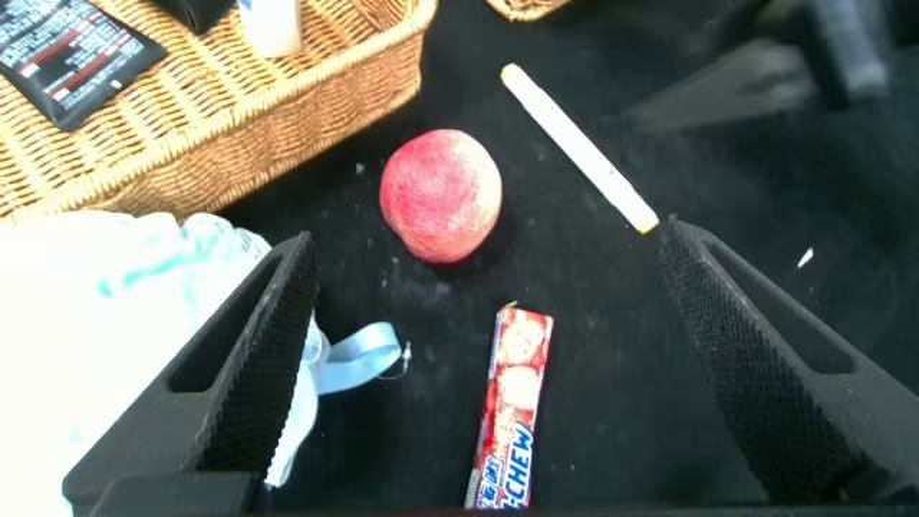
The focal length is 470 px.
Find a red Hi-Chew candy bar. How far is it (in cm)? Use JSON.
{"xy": [498, 483], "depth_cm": 22.6}
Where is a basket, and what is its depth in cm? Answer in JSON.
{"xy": [224, 117], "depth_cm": 21.9}
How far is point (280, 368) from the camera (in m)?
0.098
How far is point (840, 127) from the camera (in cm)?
38.7
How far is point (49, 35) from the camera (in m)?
0.266
